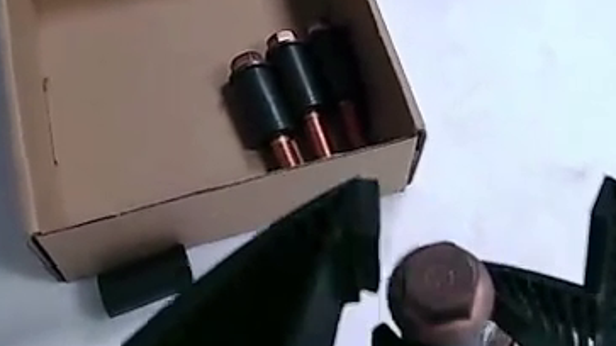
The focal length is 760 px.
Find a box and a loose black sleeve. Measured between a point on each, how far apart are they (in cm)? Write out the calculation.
Box: pixel (38, 92), depth ≈ 33.8 cm
Loose black sleeve: pixel (141, 282), depth ≈ 29.9 cm
Difference in the image plane ≈ 9.4 cm
Depth difference = 33.8 − 29.9 = 3.9 cm
Distance = √(difference in the image plane² + depth difference²) = √(9.4² + 3.9²) = 10.2 cm
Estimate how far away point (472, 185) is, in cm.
35.9
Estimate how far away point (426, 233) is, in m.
0.342
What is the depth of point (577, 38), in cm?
41.5
